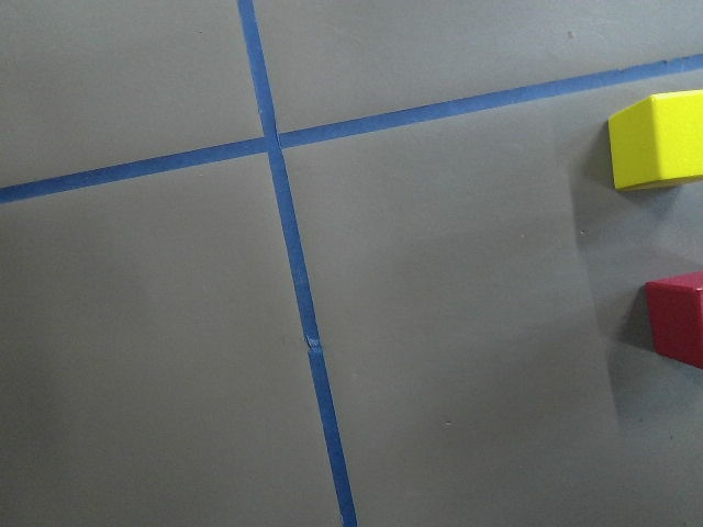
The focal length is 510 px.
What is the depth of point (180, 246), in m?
0.33
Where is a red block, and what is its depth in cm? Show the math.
Location: (674, 299)
Edges: (674, 277), (674, 358)
Size in pixels = 358 − 277 = 81 px
Physical size ≈ 5.1 cm
Distance = focal length × physical size ÷ size in pixels = 510 × 5.1 ÷ 81 = 32.1 cm
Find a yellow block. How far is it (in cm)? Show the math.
Location: (657, 132)
Edges: (654, 95), (663, 186)
Size in pixels = √((663 − 654)² + (186 − 95)²) = 91 px
Physical size ≈ 5.2 cm
Distance = focal length × physical size ÷ size in pixels = 510 × 5.2 ÷ 91 = 29.1 cm
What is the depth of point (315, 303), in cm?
33.5
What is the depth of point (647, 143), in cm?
29.7
